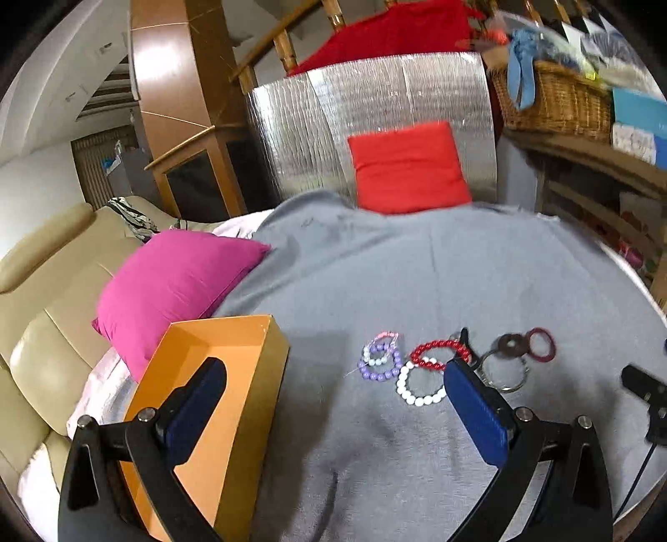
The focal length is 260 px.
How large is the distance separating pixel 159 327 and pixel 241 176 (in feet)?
2.613

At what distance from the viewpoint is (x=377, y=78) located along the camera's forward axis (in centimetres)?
73.8

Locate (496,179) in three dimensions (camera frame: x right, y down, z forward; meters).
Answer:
(0.687, -0.448, 0.848)

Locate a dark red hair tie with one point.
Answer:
(542, 343)

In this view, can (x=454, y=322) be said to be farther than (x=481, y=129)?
No

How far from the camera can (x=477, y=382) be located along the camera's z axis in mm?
81

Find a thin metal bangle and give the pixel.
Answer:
(502,370)

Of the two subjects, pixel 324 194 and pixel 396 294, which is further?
pixel 324 194

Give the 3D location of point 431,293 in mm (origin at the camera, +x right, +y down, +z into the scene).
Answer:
(155, 12, 382)

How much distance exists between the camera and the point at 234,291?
0.482 m

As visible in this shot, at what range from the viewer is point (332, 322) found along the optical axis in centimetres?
38.8

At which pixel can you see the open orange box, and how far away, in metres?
[217, 346], 0.374 metres

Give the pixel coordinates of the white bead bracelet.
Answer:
[419, 385]

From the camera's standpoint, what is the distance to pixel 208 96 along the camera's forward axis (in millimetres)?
713

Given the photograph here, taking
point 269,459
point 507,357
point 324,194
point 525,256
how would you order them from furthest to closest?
point 324,194, point 525,256, point 507,357, point 269,459

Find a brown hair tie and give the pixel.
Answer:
(509,345)

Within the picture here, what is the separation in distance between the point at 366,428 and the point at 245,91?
1301 millimetres

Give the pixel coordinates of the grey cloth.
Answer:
(417, 271)

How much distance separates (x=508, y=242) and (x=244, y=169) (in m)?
0.999

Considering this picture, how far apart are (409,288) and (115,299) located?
0.588 meters

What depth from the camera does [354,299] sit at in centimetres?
42.2

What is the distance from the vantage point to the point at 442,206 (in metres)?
0.754

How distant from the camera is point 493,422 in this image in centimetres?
6.0
